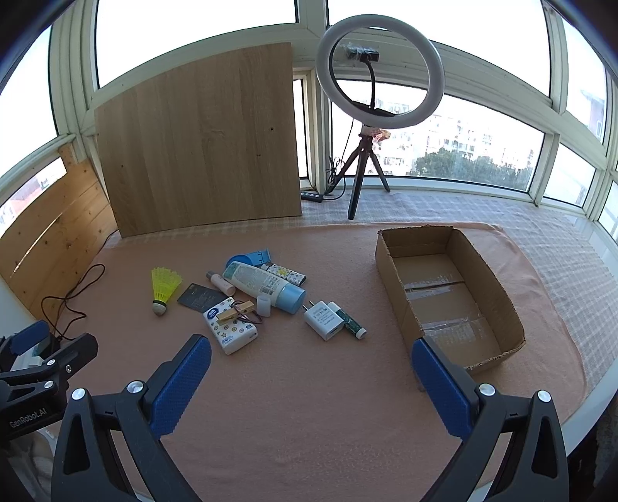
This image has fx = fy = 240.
Determine whether the blue cap located at 290,299 is narrower than 0.09 metres. Return JSON.
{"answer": true}
The white charger plug located at 320,317: how wide in m? Return JSON.
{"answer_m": 0.051}
Which is at less depth: the tripod located at 363,150 or the cardboard box located at 443,290? Return JSON.
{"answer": "cardboard box"}
